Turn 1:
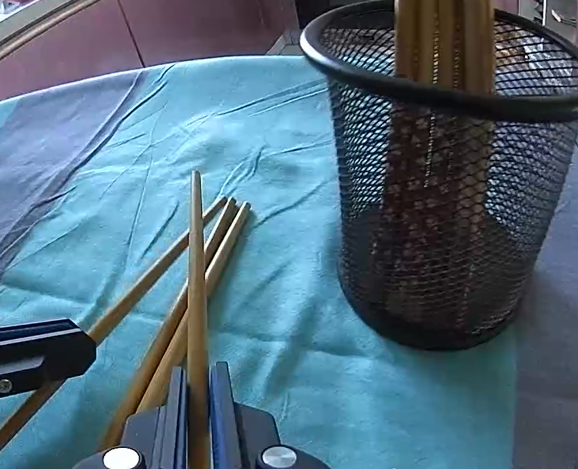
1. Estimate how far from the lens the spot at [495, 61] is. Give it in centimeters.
~12.0 centimeters
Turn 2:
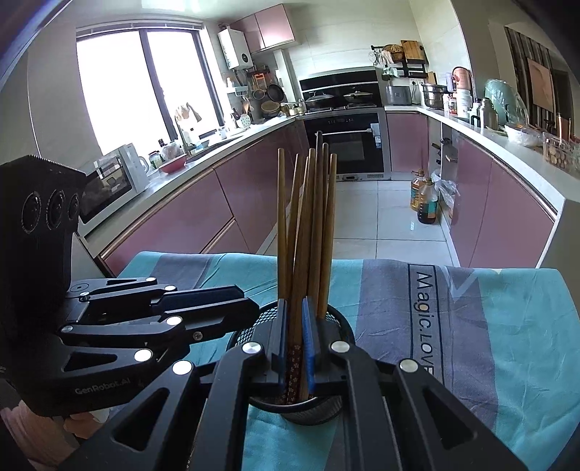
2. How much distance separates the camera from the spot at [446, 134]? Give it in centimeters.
~105.5 centimeters
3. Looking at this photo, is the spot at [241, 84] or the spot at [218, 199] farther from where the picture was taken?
the spot at [241, 84]
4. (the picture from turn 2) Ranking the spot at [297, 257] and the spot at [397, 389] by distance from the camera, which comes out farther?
the spot at [297, 257]
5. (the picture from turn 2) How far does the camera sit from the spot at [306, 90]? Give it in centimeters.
~208.5 centimeters
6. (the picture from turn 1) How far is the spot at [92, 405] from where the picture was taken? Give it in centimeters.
~13.6 centimeters
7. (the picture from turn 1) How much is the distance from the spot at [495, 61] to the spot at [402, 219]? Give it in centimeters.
~6.7 centimeters
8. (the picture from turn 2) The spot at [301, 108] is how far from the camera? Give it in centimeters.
~215.8 centimeters
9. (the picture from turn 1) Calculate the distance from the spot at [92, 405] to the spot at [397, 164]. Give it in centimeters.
~13.5 centimeters
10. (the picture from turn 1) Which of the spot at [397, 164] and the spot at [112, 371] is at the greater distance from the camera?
the spot at [112, 371]
